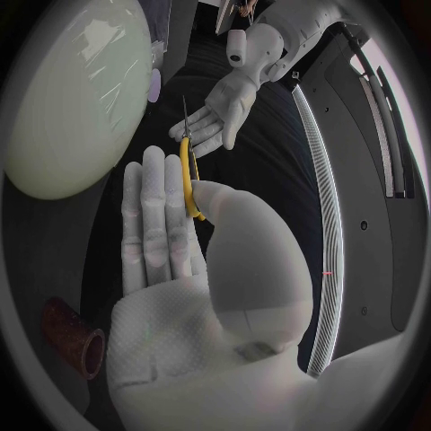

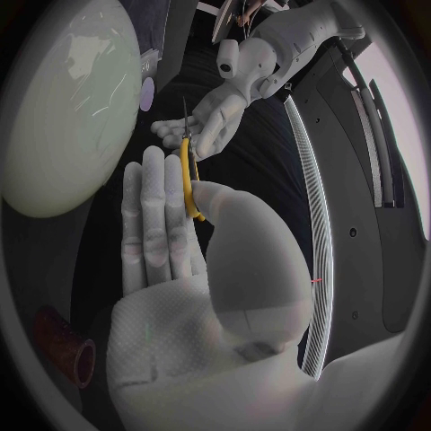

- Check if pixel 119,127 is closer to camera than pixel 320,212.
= yes
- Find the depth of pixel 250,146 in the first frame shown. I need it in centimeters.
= 85.6
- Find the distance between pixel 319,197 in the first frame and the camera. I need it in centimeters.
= 106.7
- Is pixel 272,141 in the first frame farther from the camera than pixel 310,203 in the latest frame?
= no
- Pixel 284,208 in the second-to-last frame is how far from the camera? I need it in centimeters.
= 86.2
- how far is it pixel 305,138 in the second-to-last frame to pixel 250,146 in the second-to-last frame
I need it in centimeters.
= 121.9
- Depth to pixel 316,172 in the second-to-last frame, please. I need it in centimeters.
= 113.2
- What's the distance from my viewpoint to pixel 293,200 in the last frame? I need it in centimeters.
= 109.0
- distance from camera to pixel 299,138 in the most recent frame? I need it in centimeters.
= 142.0
